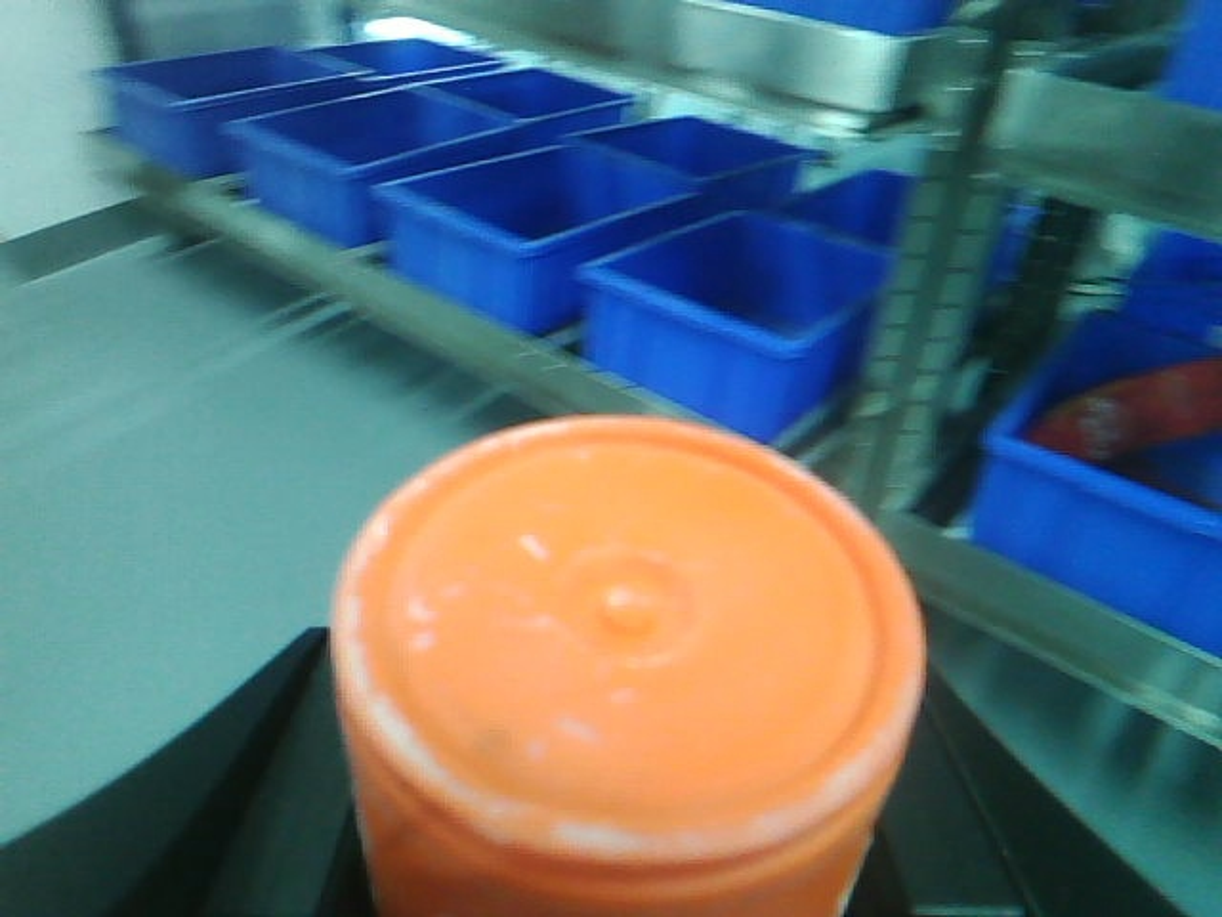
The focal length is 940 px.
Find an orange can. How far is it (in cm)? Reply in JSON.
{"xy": [631, 648], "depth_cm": 8.3}
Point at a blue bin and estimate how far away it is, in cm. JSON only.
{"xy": [745, 287], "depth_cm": 164.5}
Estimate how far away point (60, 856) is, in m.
0.072
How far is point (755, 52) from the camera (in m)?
1.015
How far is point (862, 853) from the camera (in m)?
0.083
